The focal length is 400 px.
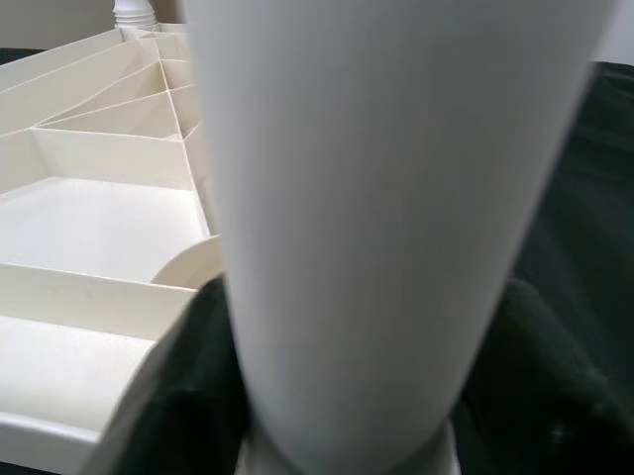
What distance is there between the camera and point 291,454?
0.200 feet

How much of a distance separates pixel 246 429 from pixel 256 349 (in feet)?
0.052

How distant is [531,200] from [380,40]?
3.5cm

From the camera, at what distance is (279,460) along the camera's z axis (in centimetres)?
6.3

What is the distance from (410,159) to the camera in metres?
0.048

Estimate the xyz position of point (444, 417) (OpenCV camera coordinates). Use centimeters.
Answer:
(2.0, 3.0, 6.4)

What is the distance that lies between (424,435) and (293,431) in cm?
2.0

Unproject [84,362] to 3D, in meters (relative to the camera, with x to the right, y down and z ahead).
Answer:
(-0.100, 0.056, 0.172)

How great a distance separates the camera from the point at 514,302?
0.068 m

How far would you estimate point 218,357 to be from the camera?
5.9 cm

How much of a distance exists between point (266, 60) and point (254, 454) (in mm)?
60

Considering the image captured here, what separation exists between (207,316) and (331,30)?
0.046 metres

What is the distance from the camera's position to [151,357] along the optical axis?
61 mm

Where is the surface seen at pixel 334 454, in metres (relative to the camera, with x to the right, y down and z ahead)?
(0.003, 0.033, 0.059)

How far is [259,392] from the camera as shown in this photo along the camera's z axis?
0.060m

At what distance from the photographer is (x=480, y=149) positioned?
4.9 cm

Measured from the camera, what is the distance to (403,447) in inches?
2.39
